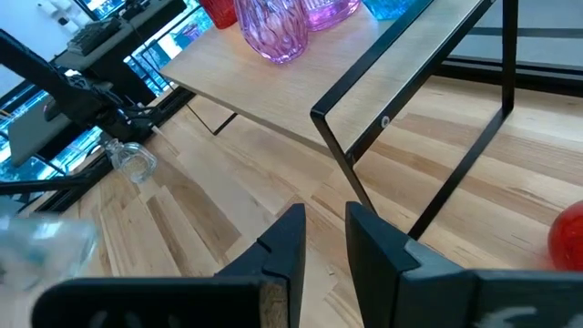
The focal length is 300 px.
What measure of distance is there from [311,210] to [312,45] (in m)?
0.18

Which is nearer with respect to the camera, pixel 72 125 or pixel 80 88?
pixel 80 88

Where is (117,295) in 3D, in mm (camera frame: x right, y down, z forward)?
(-21, 16, 35)

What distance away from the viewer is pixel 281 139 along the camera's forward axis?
45.4 cm

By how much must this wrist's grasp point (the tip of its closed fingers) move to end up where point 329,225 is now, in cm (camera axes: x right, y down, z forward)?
(2.4, 4.7, 21.1)

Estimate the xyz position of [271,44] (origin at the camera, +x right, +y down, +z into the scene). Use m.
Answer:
(-0.023, -0.104, 0.255)

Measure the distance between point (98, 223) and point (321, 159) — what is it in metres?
0.44

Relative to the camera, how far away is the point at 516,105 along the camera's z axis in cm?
30.7

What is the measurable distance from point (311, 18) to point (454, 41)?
0.14 m

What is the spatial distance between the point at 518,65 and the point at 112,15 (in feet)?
4.18

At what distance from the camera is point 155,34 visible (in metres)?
0.99

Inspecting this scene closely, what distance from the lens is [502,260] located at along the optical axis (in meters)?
0.23

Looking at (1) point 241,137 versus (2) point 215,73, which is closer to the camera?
(2) point 215,73

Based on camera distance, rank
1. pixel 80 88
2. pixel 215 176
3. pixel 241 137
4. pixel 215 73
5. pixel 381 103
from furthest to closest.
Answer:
pixel 80 88 → pixel 241 137 → pixel 215 176 → pixel 215 73 → pixel 381 103

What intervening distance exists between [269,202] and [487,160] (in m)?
0.25

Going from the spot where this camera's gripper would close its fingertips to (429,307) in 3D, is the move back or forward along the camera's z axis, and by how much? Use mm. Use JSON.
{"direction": "back", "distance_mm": 58}

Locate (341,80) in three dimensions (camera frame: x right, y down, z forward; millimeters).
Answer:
(23, -44, 153)

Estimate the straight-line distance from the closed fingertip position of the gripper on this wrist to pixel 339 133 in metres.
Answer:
0.08

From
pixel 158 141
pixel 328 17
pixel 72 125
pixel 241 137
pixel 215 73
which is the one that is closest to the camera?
pixel 328 17

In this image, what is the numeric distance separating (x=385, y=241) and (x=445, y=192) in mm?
243

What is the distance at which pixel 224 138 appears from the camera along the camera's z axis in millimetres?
533

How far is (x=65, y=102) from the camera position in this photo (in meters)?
0.56

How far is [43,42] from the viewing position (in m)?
2.44

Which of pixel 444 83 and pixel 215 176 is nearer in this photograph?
pixel 444 83

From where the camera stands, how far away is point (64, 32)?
2.50 metres

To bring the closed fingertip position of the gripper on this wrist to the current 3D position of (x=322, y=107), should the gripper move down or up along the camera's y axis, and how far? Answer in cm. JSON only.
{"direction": "up", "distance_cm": 4.7}

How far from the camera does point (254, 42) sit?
260 mm
